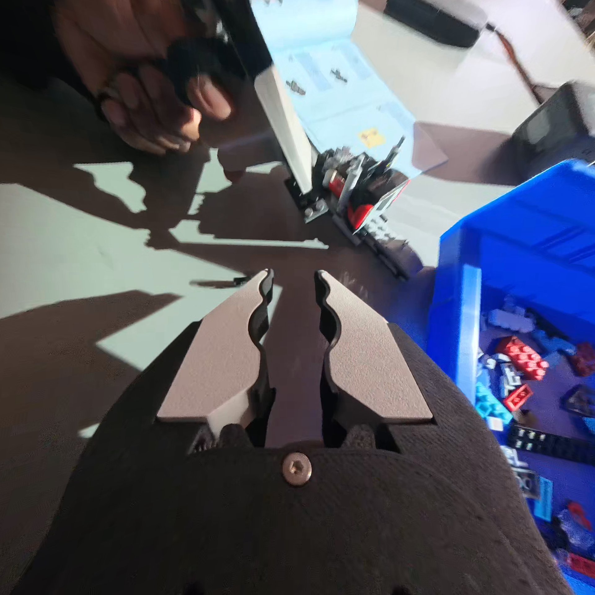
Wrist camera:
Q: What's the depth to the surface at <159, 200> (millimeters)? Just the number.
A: 199
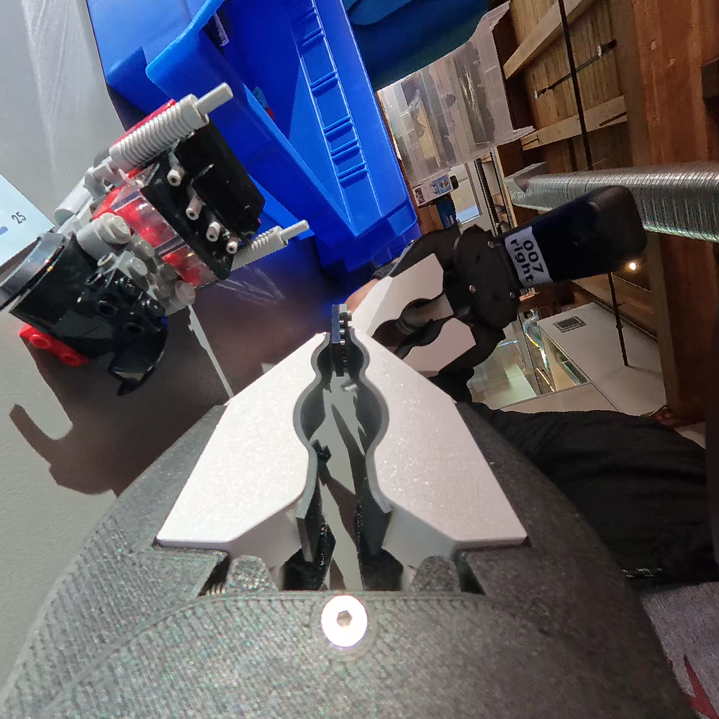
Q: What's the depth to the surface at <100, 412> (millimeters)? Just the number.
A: 106
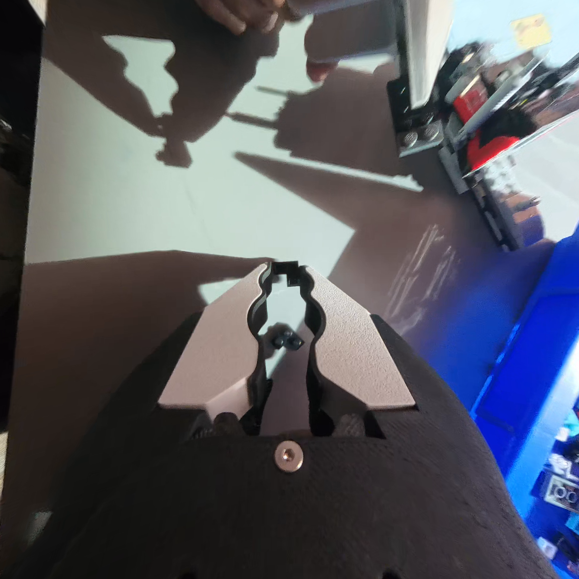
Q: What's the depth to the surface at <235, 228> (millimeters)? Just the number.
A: 160
